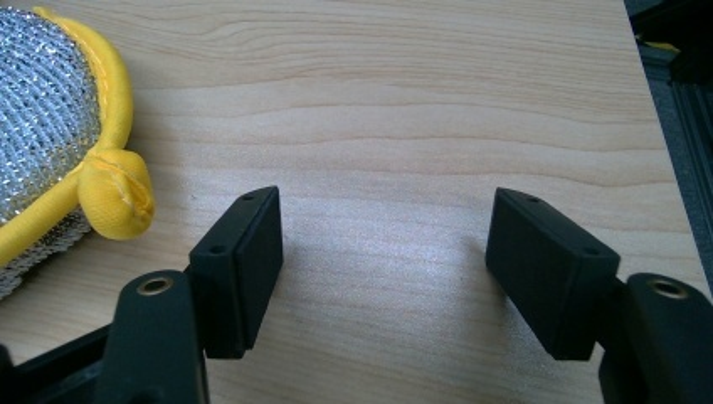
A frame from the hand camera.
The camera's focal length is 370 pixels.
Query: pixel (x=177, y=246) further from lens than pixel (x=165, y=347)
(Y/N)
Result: Y
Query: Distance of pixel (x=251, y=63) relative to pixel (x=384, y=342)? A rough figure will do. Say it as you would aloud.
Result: five inches
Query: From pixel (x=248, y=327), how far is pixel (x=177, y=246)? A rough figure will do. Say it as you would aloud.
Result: two inches
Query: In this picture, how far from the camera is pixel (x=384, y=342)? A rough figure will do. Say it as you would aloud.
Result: four inches
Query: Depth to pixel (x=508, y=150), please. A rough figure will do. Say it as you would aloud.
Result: five inches
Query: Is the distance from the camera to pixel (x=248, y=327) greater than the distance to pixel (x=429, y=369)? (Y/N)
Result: N
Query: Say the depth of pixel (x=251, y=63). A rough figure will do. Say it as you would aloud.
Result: six inches
